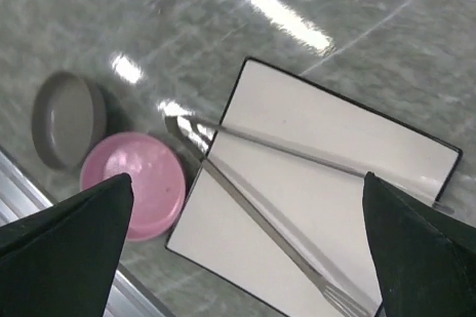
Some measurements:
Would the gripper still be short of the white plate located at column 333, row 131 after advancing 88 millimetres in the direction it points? yes
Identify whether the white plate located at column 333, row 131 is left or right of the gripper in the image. right
